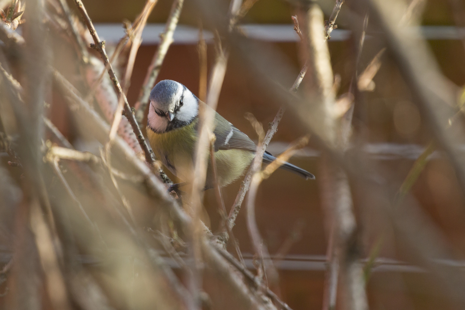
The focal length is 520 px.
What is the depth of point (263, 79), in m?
0.126
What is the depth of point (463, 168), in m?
0.127
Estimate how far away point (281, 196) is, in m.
0.354
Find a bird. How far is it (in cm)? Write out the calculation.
Pixel: (185, 135)
Edges: (149, 108), (314, 178)
Apparent size = sqrt((314 - 149)^2 + (178 - 108)^2) = 179 px
Actual size: about 10.0 cm
Depth = focal length * actual size / apparent size = 520 * 10.0 / 179 = 29.1 cm
